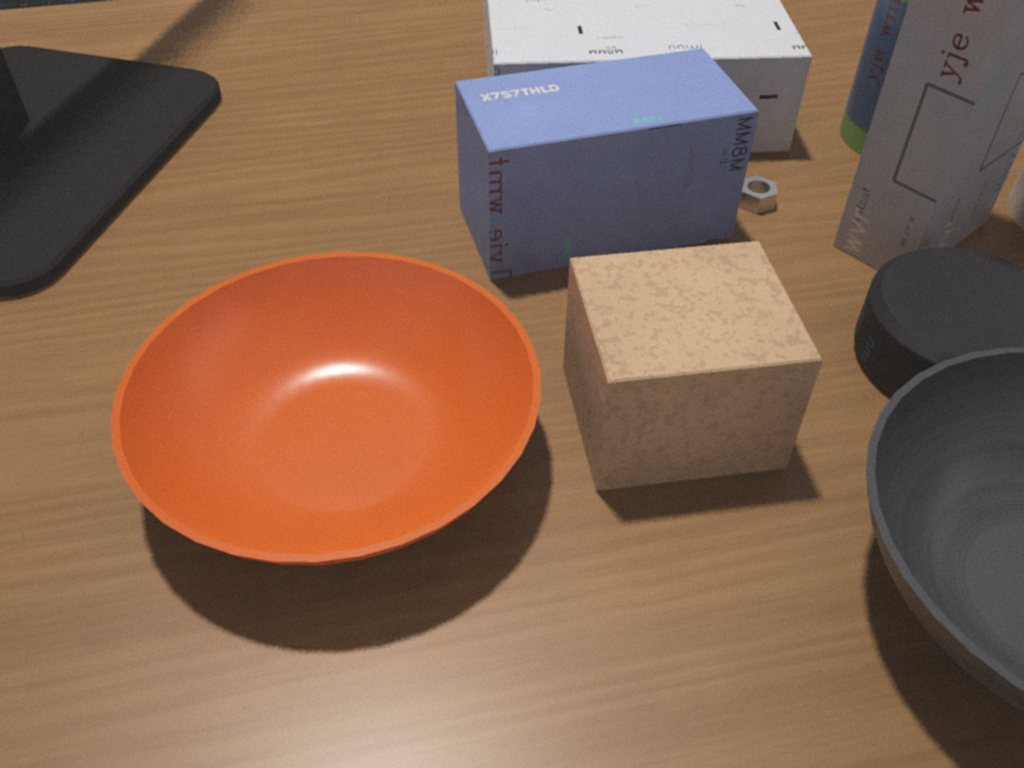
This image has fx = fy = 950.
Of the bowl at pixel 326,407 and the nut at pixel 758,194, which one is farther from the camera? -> The nut
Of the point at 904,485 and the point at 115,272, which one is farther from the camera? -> The point at 115,272
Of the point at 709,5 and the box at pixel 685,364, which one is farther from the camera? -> The point at 709,5
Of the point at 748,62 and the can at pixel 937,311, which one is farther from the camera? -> The point at 748,62
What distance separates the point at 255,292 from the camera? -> 41.9 cm
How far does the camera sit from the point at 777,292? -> 37.4 cm
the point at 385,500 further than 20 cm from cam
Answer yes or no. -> Yes
